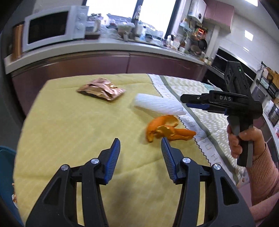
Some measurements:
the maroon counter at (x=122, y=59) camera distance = 59 cm
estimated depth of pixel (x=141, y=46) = 60 cm
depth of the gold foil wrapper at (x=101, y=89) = 24 cm
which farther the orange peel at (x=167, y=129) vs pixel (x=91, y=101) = Pixel (x=91, y=101)
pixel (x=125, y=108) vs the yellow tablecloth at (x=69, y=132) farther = Pixel (x=125, y=108)
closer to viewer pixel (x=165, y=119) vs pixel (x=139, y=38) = Pixel (x=165, y=119)
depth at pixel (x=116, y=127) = 19 cm
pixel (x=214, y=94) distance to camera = 14 cm
